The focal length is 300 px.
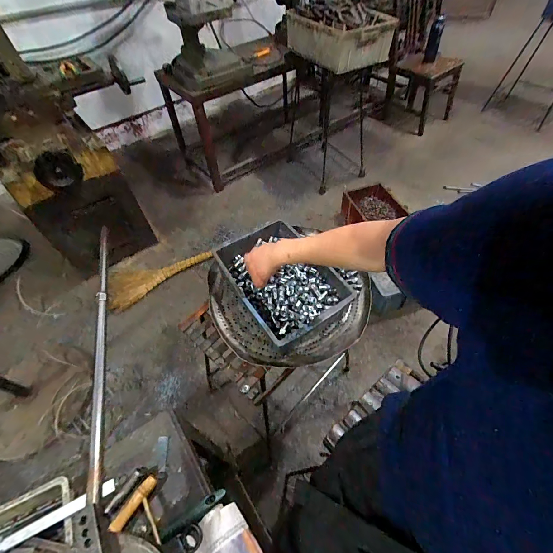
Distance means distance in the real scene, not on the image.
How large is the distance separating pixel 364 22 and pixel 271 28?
1.030 m

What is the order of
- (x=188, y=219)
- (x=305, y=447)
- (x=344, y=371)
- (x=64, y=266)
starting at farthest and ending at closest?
(x=188, y=219) → (x=64, y=266) → (x=344, y=371) → (x=305, y=447)

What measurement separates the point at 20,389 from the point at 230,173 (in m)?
1.639

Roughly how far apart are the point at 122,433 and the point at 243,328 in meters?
0.863

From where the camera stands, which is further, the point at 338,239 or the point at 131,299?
the point at 131,299

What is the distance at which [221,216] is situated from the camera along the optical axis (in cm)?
206.9

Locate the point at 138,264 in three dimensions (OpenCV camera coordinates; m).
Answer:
(-0.781, -0.070, 1.706)

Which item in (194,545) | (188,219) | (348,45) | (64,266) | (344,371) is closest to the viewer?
(194,545)

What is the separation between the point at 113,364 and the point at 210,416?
46.3 centimetres

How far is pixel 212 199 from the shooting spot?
82.38 inches

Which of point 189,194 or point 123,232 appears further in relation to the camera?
point 189,194

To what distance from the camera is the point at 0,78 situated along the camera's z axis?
41.38 inches

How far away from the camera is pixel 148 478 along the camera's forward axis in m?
0.459

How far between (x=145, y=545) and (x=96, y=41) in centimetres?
266.8

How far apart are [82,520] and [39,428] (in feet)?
3.734

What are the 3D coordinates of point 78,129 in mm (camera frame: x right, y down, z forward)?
(-843, -627, 1289)

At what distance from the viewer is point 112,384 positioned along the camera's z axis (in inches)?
48.72

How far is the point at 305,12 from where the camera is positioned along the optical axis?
143.9cm

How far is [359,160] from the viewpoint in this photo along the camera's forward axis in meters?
2.096

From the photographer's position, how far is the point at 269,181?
209.2 cm

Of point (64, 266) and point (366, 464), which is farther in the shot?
point (64, 266)

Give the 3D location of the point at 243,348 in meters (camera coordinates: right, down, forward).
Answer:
(-0.073, 0.157, 0.661)

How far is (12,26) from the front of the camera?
5.832 feet
